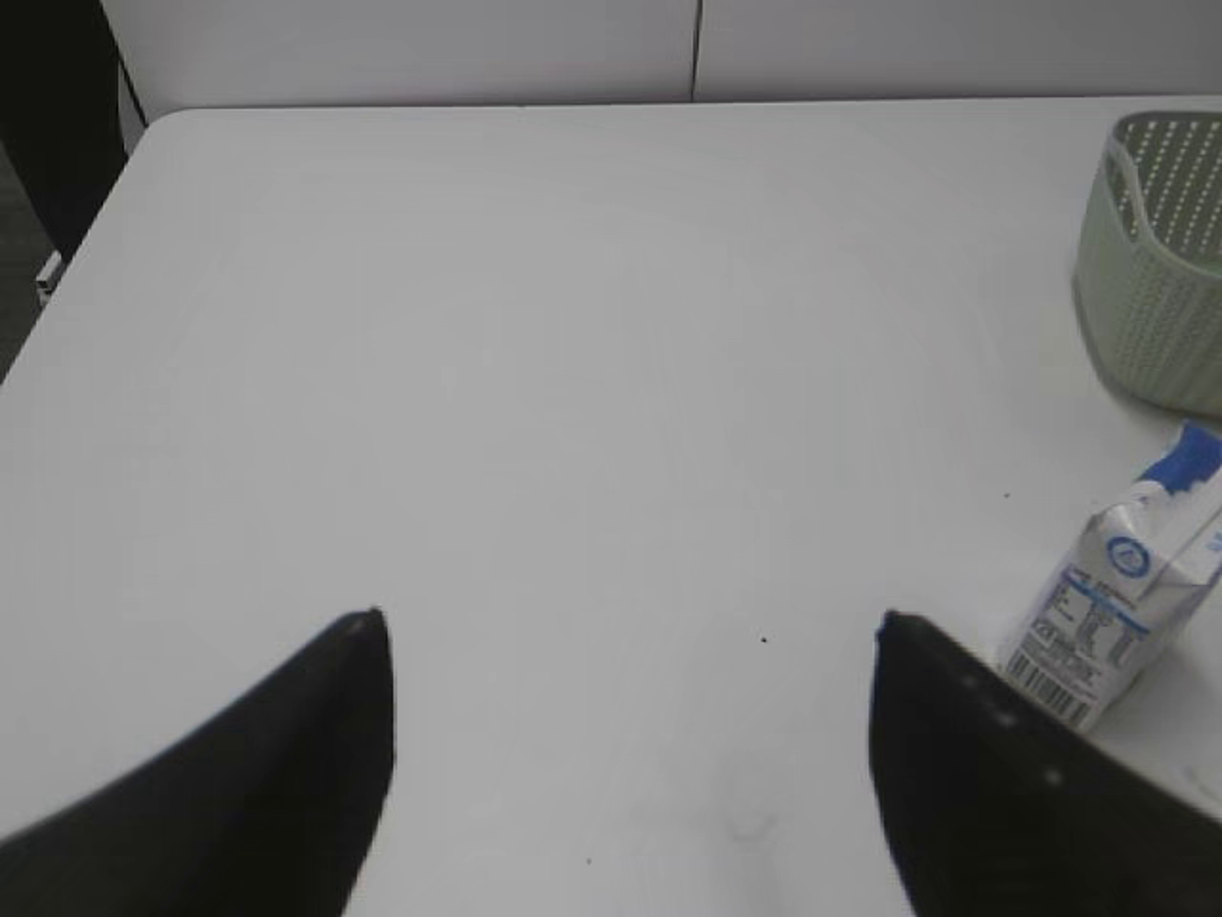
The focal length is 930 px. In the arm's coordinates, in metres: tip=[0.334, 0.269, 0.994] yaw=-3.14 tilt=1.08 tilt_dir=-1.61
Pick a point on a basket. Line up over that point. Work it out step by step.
Basket: at (1148, 277)
Where the gripper would land: below the image
Gap right in the image ≈ 0.267 m
Gap up in the image ≈ 0.307 m
Image right, in the arm's axes = (cos(yaw), sin(yaw)) = (cos(-3.14), sin(-3.14)) = (-1.000, -0.002)
Image up, in the arm's axes = (-sin(yaw), cos(yaw)) = (0.002, -1.000)
Move = gap right × image right + gap up × image up = 0.267 × (-1.000, -0.002) + 0.307 × (0.002, -1.000) = (-0.266, -0.308) m
Target = tip + move = (0.334, 0.269) + (-0.266, -0.308) = (0.068, -0.039) m
Length of the move = √((-0.266)² + (-0.308)²) = 0.407 m
Lined up before the move (within 0.02 m)? 0.407 ≥ 0.02, so no
